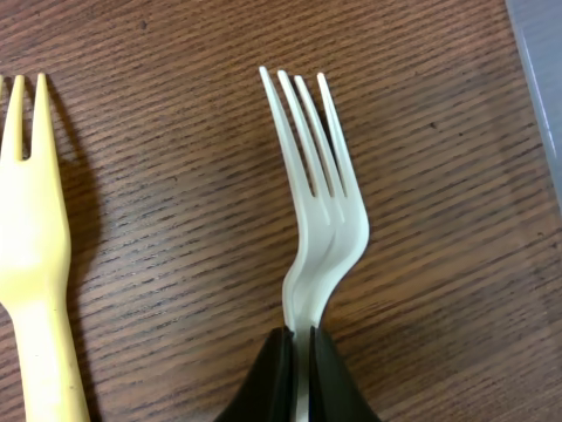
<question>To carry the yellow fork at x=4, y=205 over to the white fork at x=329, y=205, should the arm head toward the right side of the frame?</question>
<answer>Yes.</answer>
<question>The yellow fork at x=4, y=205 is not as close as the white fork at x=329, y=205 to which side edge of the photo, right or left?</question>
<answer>Right.</answer>
